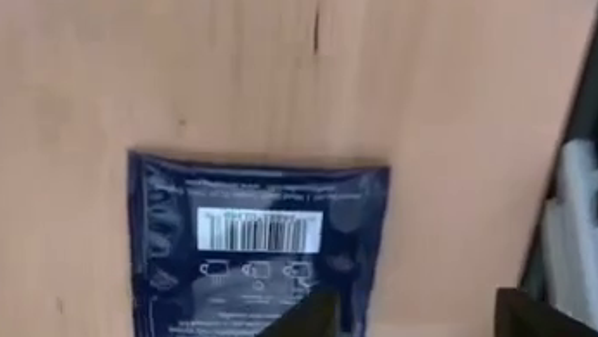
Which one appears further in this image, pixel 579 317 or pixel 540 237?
pixel 540 237

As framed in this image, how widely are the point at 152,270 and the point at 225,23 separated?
6.7 centimetres

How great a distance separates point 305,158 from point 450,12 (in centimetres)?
5.1

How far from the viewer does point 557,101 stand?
0.476ft

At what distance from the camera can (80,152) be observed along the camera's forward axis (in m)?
0.142

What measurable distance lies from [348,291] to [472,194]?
0.046 m

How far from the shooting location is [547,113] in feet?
0.481

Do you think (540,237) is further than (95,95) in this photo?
Yes

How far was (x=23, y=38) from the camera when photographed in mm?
131

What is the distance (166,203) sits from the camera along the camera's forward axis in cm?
14.6

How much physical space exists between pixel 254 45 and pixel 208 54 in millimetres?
11

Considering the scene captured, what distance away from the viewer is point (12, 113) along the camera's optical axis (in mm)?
137

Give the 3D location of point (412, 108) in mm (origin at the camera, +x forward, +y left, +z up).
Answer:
(143, -29, 15)

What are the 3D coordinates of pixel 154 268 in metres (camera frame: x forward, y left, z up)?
(0.153, 0.038, -0.027)

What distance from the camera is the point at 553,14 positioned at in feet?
0.446

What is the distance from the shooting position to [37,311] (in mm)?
159

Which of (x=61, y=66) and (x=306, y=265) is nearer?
(x=61, y=66)

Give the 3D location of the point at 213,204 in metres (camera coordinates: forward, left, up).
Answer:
(0.147, 0.021, -0.010)

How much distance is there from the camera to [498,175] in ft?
0.503

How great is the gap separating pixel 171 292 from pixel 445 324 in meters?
0.085

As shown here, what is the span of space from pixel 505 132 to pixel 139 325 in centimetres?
11.6
